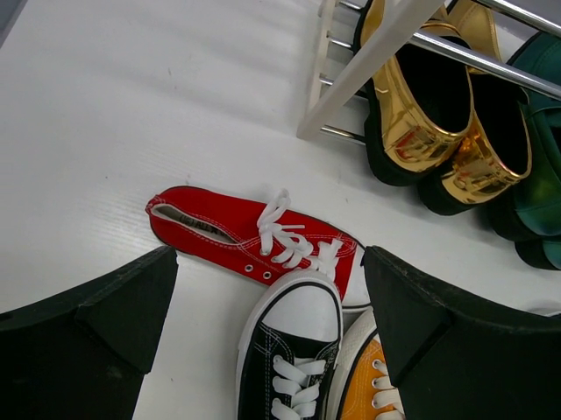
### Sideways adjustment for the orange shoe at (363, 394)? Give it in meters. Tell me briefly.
Best guess: 0.081 m right.

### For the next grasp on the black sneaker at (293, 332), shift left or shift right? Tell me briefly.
That's right.

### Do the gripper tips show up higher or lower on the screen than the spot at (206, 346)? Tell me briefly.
The gripper tips are higher in the image.

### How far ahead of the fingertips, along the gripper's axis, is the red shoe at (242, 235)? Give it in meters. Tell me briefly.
Around 0.099 m forward.

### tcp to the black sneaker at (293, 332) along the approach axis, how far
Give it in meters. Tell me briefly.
About 0.026 m, forward only.

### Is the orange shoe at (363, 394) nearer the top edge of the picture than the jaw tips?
No.

